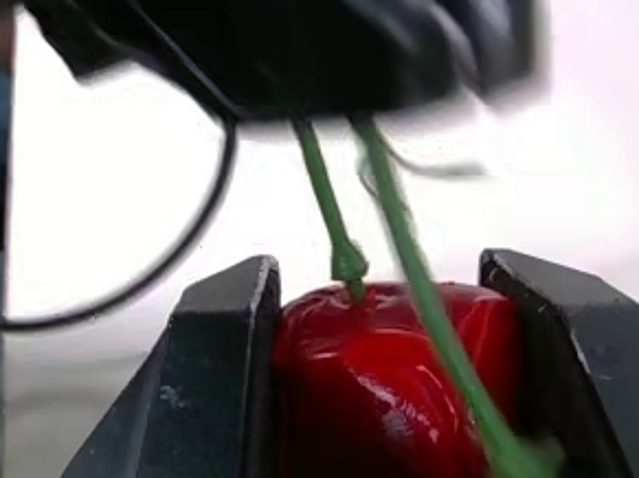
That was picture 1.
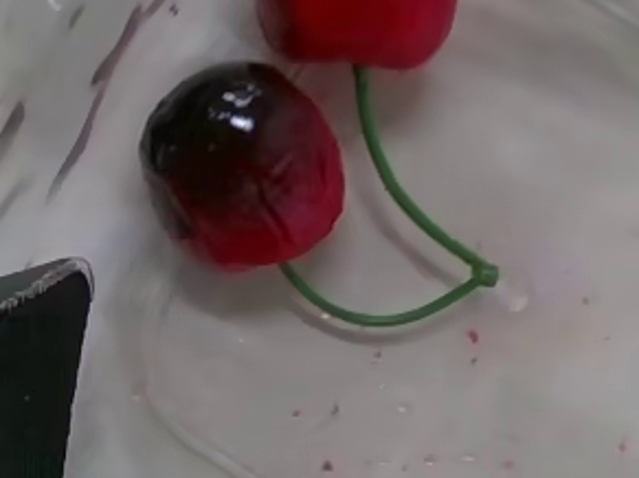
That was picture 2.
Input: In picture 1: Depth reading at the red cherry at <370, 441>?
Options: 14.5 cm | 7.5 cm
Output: 7.5 cm
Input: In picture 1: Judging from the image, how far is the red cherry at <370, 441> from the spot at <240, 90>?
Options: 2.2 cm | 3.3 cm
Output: 3.3 cm
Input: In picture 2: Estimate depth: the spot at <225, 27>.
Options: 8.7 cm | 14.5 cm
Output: 14.5 cm
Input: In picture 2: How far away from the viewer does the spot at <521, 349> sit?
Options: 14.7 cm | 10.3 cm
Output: 14.7 cm
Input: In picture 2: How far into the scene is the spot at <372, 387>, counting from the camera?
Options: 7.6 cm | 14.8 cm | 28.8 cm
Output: 14.8 cm
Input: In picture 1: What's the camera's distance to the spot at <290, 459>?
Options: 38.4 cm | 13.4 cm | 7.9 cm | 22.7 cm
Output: 7.9 cm
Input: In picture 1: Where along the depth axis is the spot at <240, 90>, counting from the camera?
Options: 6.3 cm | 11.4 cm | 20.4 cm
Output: 6.3 cm
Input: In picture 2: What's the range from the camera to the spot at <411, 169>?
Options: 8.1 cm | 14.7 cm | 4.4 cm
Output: 14.7 cm
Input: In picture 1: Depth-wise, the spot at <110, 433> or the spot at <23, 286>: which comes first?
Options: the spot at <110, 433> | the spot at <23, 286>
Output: the spot at <110, 433>
